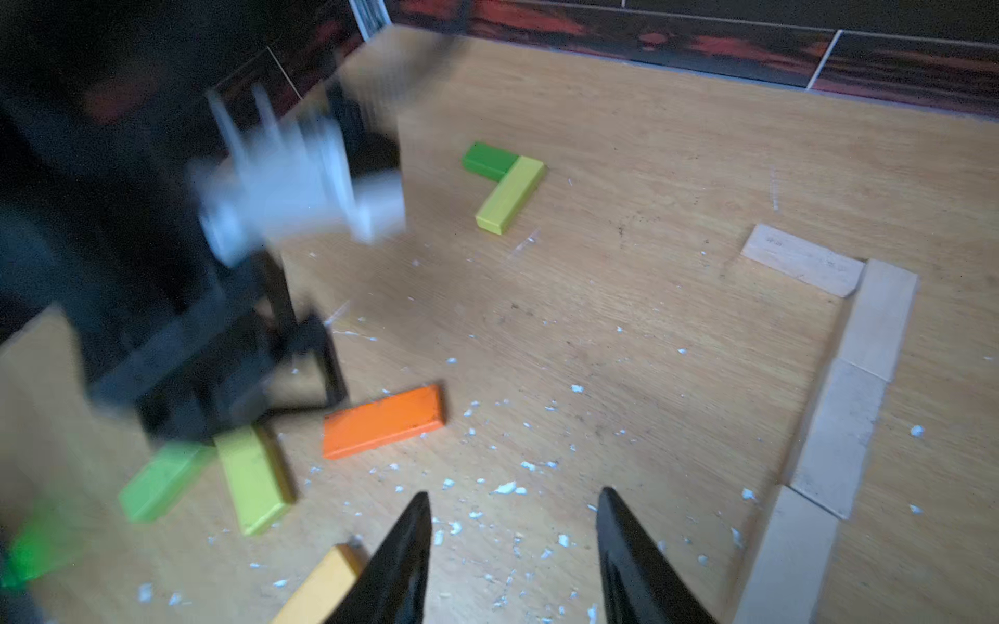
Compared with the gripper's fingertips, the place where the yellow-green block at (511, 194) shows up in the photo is higher.
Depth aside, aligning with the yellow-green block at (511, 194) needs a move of 0 inches right and 1 inch up.
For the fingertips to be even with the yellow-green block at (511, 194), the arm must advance 12 inches.
